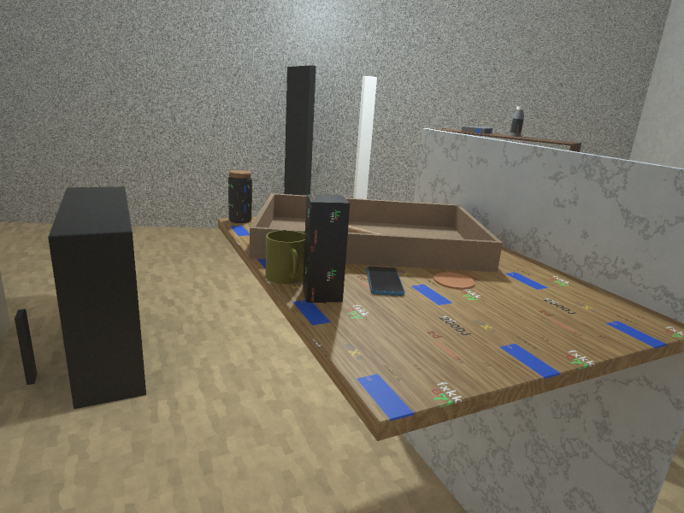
What is the depth value of the spot at pixel (x=241, y=182)? Answer: Roughly 134cm
What's the range from the camera to the jar at pixel (x=239, y=196)? Answer: Roughly 135cm
quick q: the spot at pixel (x=291, y=233) farther from cam than the box at pixel (x=325, y=248)? True or false? Answer: True
Where along the depth axis is the mug at pixel (x=285, y=256), counting from the camera? Answer: Roughly 95cm
How far into the scene is the spot at pixel (x=445, y=244), counting from the camera? Answer: Roughly 110cm
depth check: the spot at pixel (x=439, y=211) beyond the coaster at pixel (x=454, y=280)? True or false? Answer: True
Please give distance of the spot at pixel (x=348, y=209) from the box at pixel (x=325, y=248). Answer: Roughly 8cm
So how far is the spot at pixel (x=445, y=244) from the coaster at pixel (x=454, y=280)? Answer: Roughly 10cm
